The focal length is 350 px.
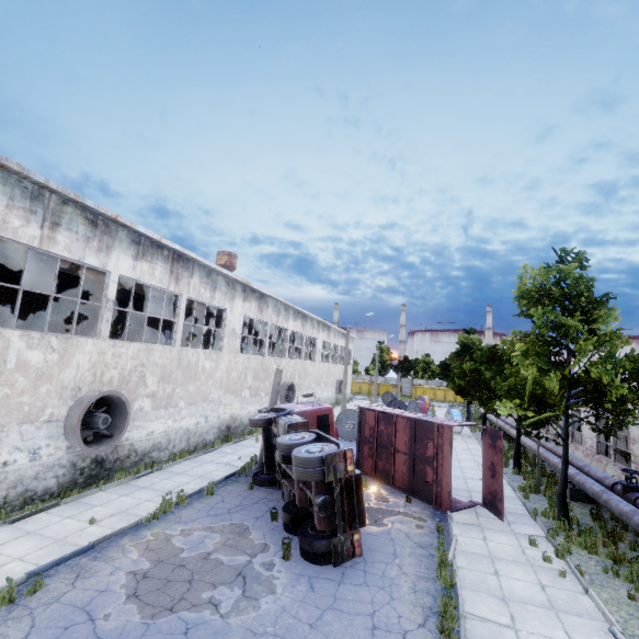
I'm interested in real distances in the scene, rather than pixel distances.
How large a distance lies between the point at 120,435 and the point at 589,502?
19.4 metres

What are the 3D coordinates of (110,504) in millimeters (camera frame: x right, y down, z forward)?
(-6862, 6094, 11865)

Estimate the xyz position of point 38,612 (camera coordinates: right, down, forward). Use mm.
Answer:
(-5309, 5553, 6921)

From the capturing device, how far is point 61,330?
38.2 metres

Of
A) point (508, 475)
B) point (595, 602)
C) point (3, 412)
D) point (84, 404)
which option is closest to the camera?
point (595, 602)

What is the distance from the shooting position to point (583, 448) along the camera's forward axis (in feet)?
70.3

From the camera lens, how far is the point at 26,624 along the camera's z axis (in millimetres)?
6611

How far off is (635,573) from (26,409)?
17.7m

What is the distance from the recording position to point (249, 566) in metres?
8.80

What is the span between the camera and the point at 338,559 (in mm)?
9000

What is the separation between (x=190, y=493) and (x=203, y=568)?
4631 millimetres

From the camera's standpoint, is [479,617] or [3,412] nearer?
[479,617]

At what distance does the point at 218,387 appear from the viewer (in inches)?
824

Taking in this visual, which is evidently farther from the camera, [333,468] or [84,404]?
[84,404]

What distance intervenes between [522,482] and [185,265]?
747 inches

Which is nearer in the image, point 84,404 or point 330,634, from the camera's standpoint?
point 330,634

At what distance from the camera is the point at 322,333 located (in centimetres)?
4032

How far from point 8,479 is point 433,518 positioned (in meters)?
13.5

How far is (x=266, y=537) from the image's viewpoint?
33.7ft

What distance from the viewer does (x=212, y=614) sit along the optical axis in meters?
7.09

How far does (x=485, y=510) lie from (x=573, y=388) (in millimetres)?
8128

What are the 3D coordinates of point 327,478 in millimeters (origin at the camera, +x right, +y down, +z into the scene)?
(213, 4080, 9068)

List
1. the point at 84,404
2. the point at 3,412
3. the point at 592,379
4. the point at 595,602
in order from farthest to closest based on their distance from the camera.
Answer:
the point at 84,404
the point at 592,379
the point at 3,412
the point at 595,602
